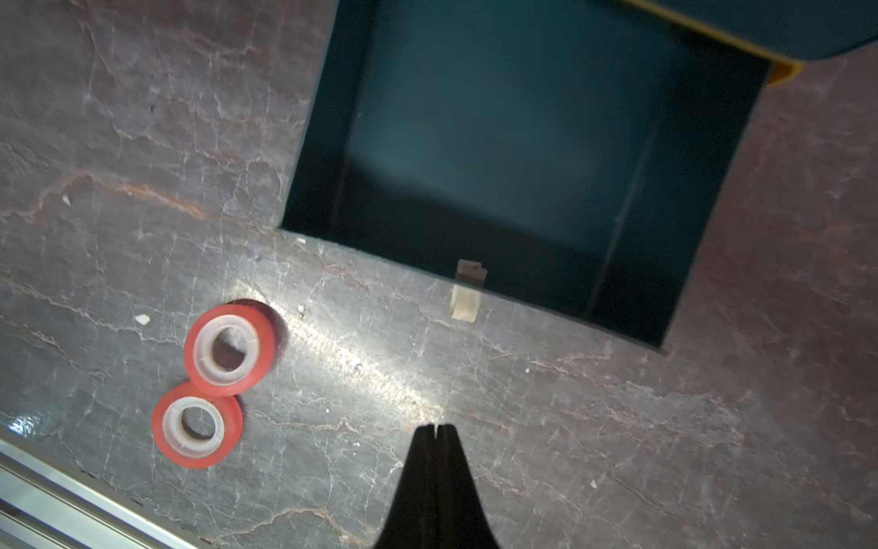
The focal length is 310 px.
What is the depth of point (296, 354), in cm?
20.5
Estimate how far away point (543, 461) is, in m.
0.219
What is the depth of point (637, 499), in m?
0.224
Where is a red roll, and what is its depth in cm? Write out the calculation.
Pixel: (193, 452)
Edge pixels: (153, 413), (237, 441)
Span in the image = √((237 − 153)² + (441 − 413)²) = 89 px
Real span ≈ 5.6 cm
Distance = focal length × real span / span in the image = 310 × 5.6 / 89 = 19.5 cm
